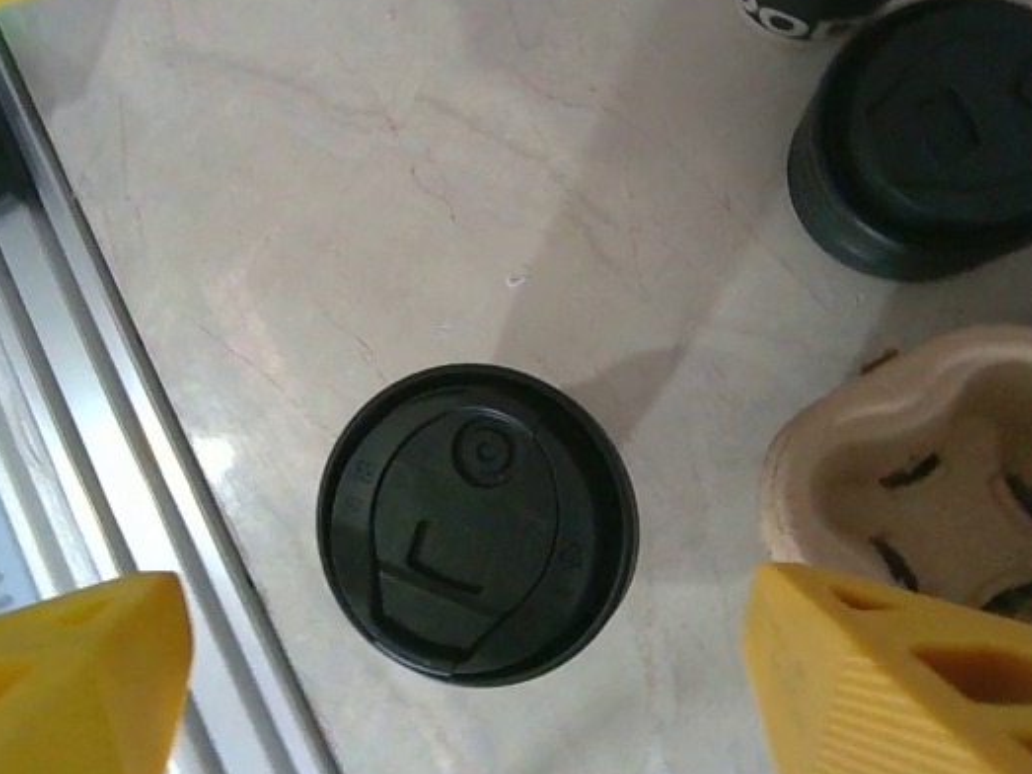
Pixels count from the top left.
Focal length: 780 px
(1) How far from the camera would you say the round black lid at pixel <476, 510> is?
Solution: It's 8.0 inches away.
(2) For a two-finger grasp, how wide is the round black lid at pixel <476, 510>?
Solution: About 3.4 inches across.
